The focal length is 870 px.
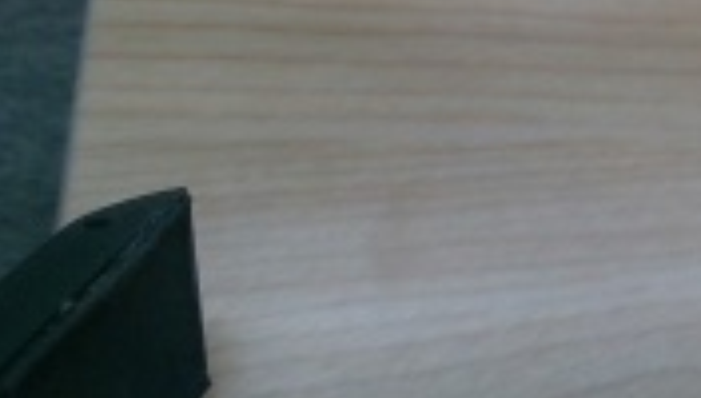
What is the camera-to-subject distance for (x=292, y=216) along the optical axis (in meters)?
0.123

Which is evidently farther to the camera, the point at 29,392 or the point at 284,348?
the point at 284,348

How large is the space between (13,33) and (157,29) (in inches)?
34.60

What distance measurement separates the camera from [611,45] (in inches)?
5.42

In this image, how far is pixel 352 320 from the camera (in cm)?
11.6

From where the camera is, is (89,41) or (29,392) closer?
(29,392)

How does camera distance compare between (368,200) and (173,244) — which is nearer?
(173,244)

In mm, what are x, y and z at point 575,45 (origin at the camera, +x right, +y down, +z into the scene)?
(37, -25, 137)

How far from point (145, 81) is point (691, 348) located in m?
0.087

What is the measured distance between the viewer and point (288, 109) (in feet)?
0.429

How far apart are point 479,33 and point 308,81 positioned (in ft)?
0.095

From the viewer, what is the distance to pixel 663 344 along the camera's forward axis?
11.5cm

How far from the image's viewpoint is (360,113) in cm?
13.1

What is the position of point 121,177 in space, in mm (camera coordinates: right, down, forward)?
(-31, -3, 125)

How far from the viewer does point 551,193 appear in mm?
125

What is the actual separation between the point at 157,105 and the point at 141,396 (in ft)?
0.189

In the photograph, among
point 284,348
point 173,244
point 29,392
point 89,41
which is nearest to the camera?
point 29,392

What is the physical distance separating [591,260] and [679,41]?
0.147 ft

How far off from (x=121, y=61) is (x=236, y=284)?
4.0cm

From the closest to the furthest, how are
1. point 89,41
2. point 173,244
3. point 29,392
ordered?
point 29,392, point 173,244, point 89,41

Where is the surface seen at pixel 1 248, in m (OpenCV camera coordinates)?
(-0.310, 0.044, 0.840)

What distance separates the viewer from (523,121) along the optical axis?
0.131 m

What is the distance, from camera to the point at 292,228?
4.80 inches
